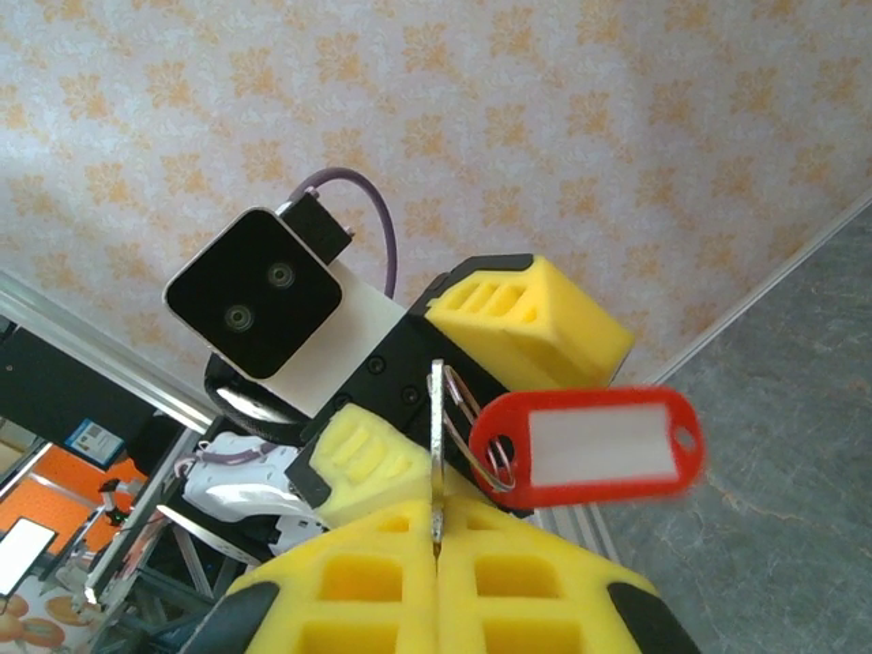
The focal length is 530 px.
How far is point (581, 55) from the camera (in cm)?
57.7
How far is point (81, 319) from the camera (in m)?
0.686
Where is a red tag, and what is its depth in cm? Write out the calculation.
Location: (613, 443)
Edges: (583, 391), (589, 501)
Apparent size = sqrt((589 - 583)^2 + (501 - 391)^2) = 110 px
Physical size ≈ 2.0 cm
Distance = focal length * physical size / apparent size = 530 * 2.0 / 110 = 9.6 cm
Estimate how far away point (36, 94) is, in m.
0.575
